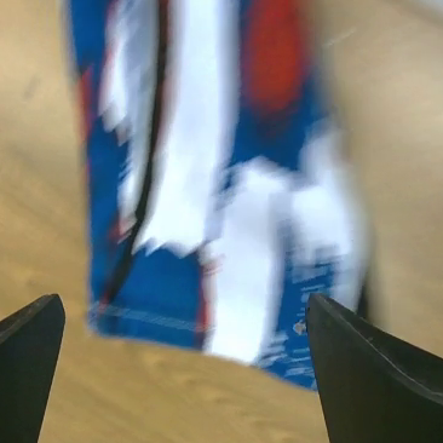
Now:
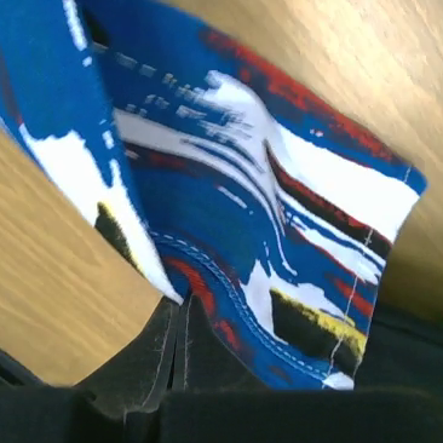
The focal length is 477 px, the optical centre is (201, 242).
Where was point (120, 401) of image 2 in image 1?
on the gripper
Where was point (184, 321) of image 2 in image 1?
on the gripper
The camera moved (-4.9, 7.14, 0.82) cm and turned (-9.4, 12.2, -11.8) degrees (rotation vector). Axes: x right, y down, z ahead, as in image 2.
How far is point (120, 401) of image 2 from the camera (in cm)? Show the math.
In image 1: it moves with the camera, so can't triangulate
Depth by eye ≈ 7.2 cm
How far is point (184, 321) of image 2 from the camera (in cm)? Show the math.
In image 1: it moves with the camera, so can't triangulate
Depth by eye ≈ 11.9 cm
